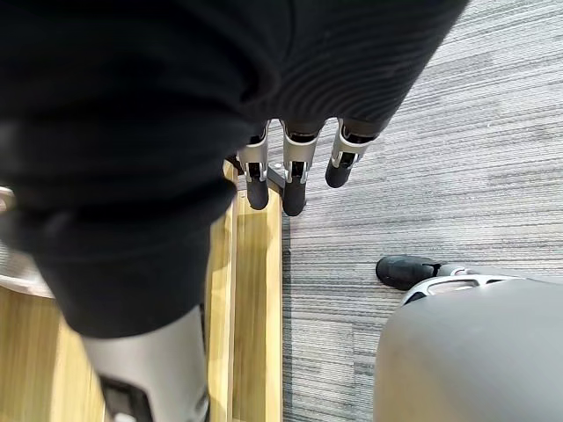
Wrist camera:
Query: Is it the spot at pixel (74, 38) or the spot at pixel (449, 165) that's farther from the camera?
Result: the spot at pixel (449, 165)
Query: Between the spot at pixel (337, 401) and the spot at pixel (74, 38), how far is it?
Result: about 635 millimetres
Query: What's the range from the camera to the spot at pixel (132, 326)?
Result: about 52 millimetres
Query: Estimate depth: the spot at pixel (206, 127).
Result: about 46 millimetres
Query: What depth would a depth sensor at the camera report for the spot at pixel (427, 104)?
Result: about 539 millimetres
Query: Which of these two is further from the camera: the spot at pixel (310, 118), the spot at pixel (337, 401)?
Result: the spot at pixel (337, 401)
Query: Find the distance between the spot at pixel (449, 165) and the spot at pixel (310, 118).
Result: about 549 millimetres
